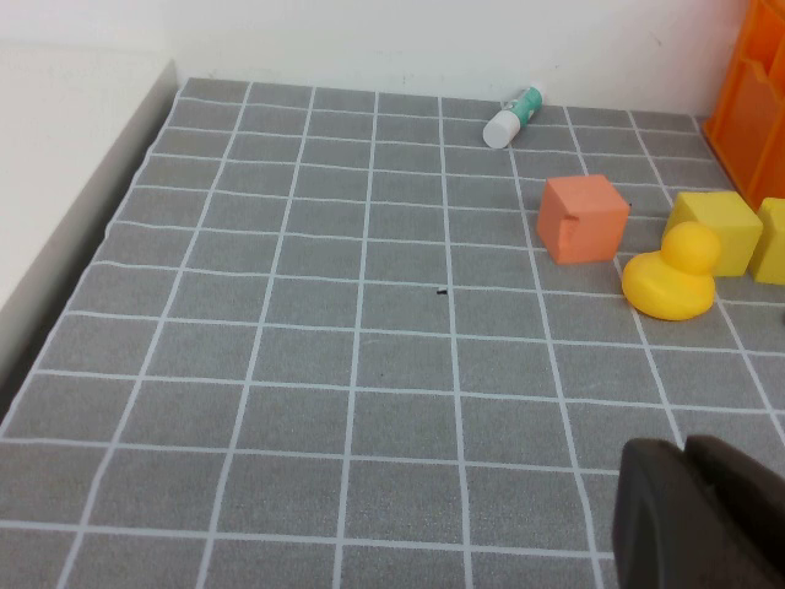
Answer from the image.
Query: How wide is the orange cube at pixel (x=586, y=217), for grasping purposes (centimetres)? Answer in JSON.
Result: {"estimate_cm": 5.6}
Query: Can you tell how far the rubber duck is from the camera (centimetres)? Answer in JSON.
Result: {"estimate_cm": 42.4}
